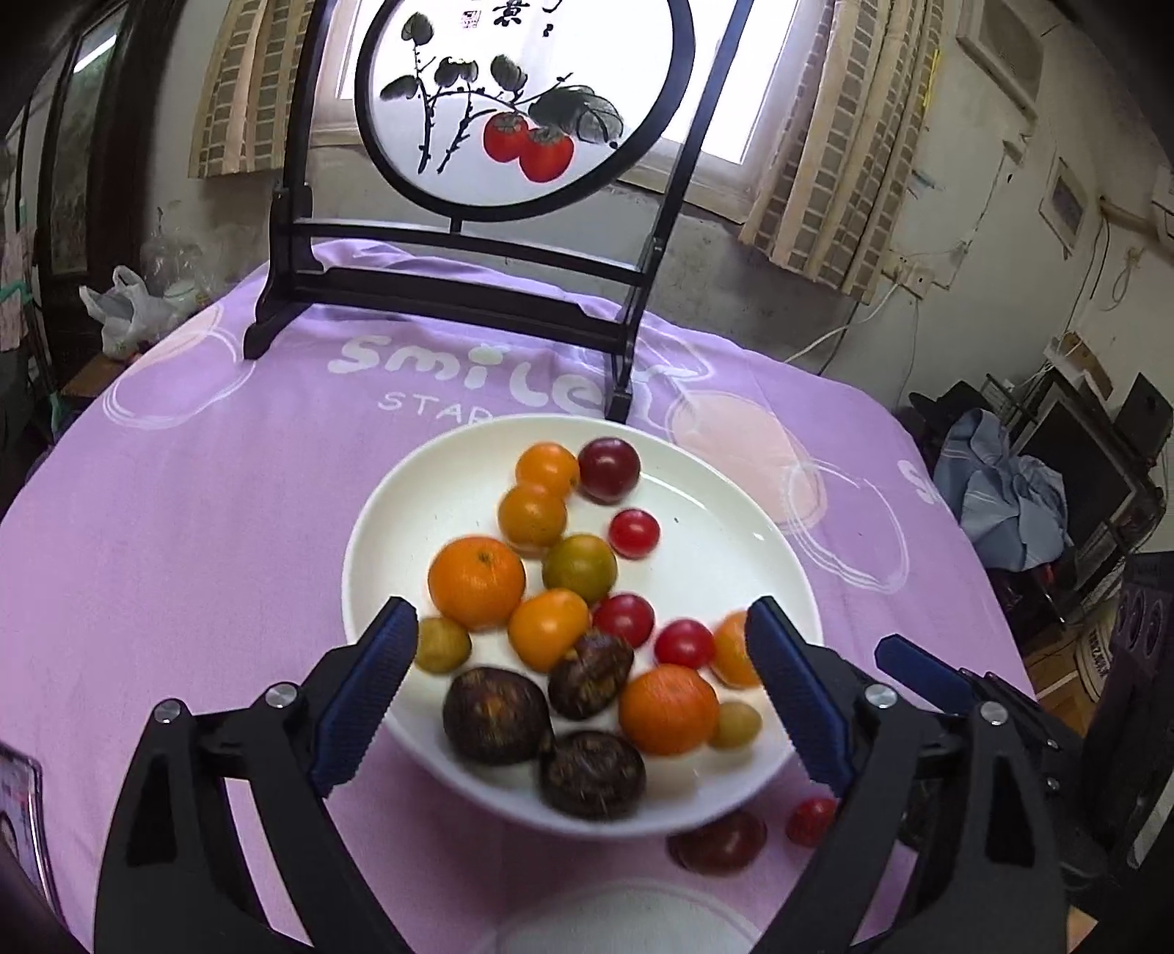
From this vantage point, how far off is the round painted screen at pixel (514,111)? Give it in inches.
about 10 in
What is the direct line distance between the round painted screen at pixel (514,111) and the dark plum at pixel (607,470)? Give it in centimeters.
about 29 cm
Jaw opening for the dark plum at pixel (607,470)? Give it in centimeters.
about 4 cm
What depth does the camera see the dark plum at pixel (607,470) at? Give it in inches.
about 11 in
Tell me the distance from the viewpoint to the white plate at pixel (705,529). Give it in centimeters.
about 30 cm
